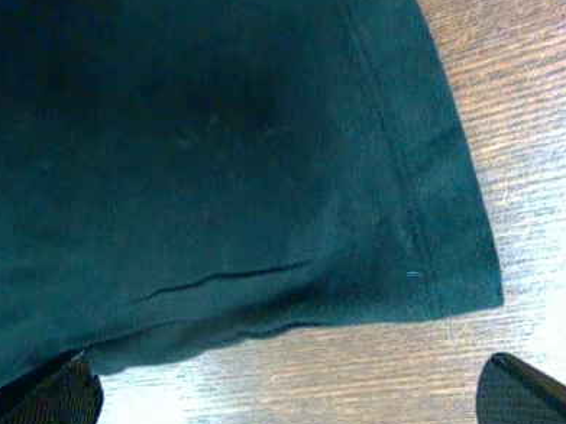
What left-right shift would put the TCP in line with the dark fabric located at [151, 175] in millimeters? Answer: 54 to the left
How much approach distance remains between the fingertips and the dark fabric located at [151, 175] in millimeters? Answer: 100
